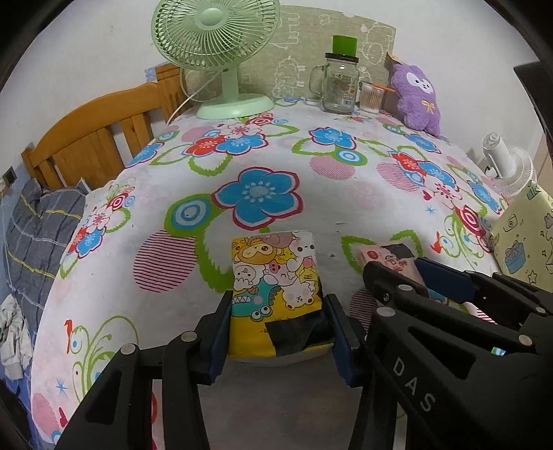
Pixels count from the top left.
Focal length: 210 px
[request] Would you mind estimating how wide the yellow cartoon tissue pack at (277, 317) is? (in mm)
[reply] My estimate is 45 mm.
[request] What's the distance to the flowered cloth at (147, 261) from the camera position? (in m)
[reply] Around 0.144 m.
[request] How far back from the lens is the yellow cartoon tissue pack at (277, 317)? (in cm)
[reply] 9.7 cm or so.
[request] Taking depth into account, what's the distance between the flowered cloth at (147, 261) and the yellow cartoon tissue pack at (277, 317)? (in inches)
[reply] The distance is about 4.5 in.
